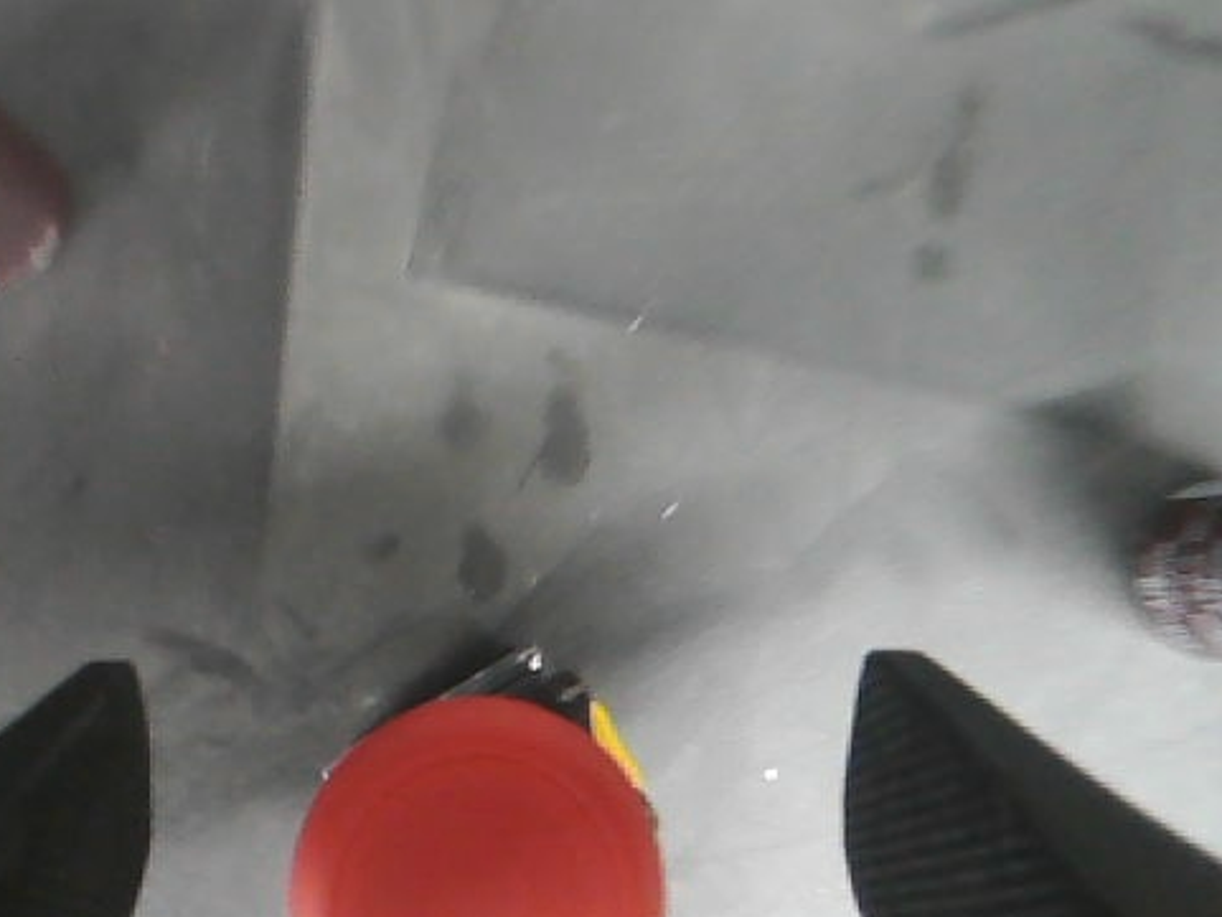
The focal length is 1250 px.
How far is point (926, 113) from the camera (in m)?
0.228
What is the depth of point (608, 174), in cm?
22.5
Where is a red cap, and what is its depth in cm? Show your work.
Position in the image: (476, 903)
Edge pixels: (290, 895), (661, 895)
Apparent size = 661 − 290 = 371 px
Actual size ≈ 3.9 cm
Distance from the camera = focal length × actual size ÷ apparent size = 1250 × 3.9 ÷ 371 = 13.1 cm
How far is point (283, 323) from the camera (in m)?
0.219
